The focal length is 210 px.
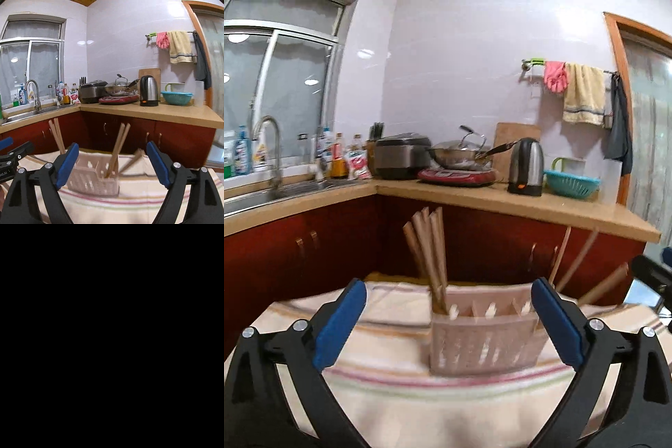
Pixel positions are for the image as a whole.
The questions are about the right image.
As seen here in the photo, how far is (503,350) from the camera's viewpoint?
255 millimetres

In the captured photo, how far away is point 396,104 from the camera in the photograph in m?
1.420

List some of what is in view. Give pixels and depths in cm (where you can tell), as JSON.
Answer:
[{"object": "striped cloth", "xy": [388, 372], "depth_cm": 27.5}, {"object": "pale pink slotted utensil holder", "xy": [484, 334], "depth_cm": 23.7}, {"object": "sink", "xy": [253, 200]}]

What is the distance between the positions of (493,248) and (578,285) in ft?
1.118

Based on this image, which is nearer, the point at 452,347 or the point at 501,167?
the point at 452,347

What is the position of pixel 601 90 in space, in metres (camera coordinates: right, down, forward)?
(0.813, -0.701, 0.732)

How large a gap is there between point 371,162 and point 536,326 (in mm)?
1164

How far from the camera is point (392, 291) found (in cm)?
51.3

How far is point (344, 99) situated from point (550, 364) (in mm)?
1686

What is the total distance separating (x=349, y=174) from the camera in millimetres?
1044

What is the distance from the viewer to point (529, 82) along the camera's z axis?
97.2cm

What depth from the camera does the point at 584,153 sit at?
948 mm

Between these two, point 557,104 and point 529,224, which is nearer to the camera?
point 529,224

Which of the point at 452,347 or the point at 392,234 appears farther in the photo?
the point at 392,234

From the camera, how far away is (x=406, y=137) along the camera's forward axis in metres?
1.002

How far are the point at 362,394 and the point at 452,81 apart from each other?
154.6 cm

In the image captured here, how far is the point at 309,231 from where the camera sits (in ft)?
2.074

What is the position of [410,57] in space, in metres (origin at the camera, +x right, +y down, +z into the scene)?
(-0.297, -1.294, 1.259)
